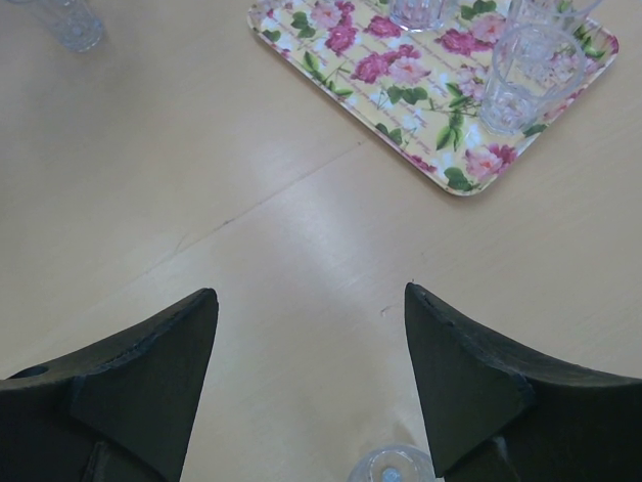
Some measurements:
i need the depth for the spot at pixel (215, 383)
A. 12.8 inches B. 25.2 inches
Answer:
A
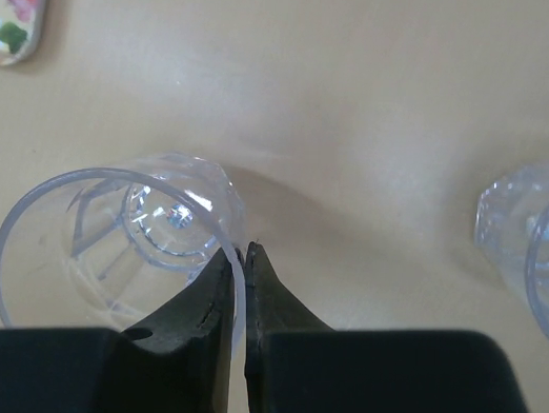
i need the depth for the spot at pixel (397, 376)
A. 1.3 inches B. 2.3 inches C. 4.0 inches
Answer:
A
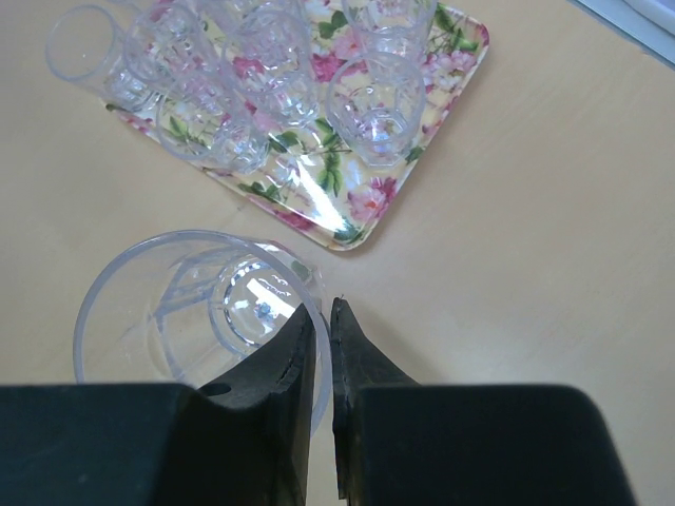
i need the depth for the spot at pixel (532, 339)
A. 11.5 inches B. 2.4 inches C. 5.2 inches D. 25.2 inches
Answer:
A
